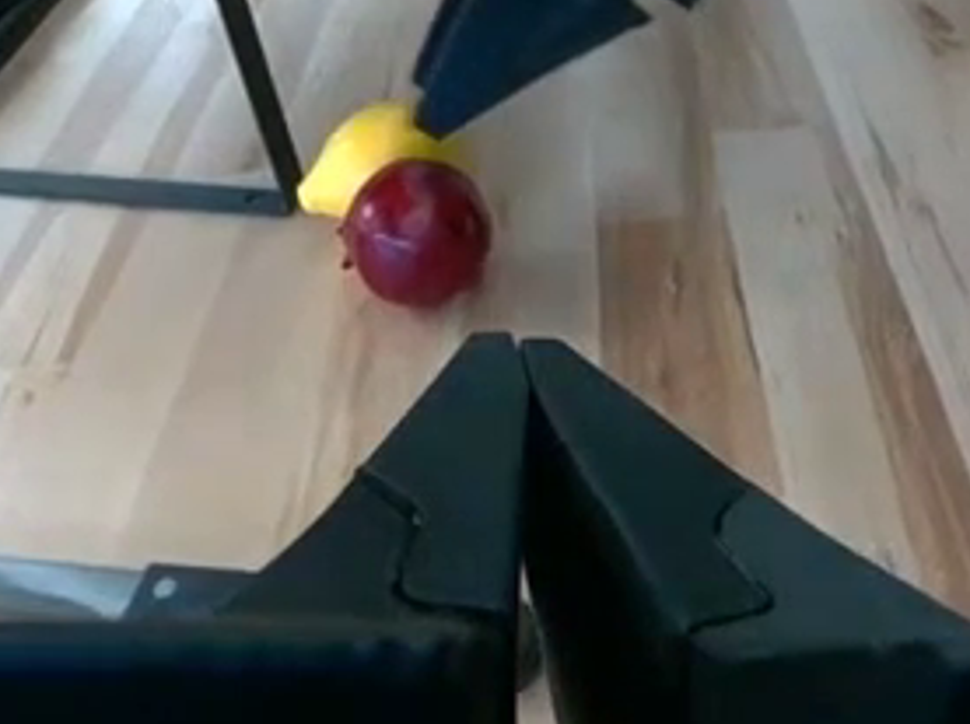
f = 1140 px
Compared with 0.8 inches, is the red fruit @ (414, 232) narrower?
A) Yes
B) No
B) No

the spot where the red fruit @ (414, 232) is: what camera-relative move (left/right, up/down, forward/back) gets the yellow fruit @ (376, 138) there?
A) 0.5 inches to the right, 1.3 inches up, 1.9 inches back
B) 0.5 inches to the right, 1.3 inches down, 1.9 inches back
B) 0.5 inches to the right, 1.3 inches down, 1.9 inches back

